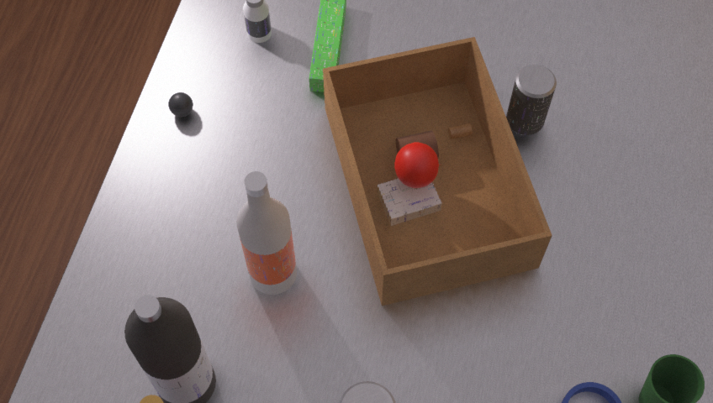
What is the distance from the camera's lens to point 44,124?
245.7 centimetres

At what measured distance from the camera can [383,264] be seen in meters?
1.417

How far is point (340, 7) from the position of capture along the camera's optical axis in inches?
68.57

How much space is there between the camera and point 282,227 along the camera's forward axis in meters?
1.359

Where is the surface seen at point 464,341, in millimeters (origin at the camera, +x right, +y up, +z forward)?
(166, -215, 1487)

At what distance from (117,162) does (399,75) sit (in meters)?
0.501

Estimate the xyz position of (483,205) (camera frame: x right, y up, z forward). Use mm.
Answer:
(210, -6, 1594)

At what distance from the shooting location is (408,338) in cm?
148.9

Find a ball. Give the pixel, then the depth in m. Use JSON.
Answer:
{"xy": [180, 104], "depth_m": 1.644}

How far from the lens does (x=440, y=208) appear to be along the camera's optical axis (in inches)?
62.28

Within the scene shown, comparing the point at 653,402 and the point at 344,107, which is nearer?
the point at 653,402

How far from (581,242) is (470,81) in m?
0.338

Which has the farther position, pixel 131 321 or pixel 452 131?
pixel 452 131

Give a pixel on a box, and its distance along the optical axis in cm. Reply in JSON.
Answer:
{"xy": [327, 40], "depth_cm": 170.8}

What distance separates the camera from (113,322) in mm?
1502

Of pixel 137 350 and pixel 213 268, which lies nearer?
pixel 137 350

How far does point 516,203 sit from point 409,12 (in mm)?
451

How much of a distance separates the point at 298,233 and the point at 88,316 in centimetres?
35.3

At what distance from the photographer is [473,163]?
1.631 m
